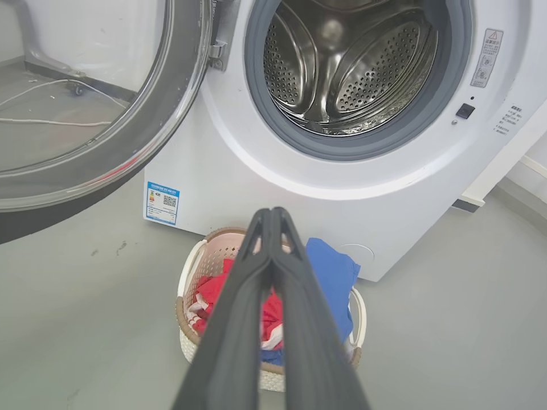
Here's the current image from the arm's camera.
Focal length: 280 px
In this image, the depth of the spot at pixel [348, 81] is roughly 791 mm.
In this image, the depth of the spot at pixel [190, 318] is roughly 477 mm.
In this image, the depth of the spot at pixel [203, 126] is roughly 492 mm.
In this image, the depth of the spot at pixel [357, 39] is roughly 722 mm.
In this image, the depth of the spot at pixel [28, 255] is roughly 552 mm.
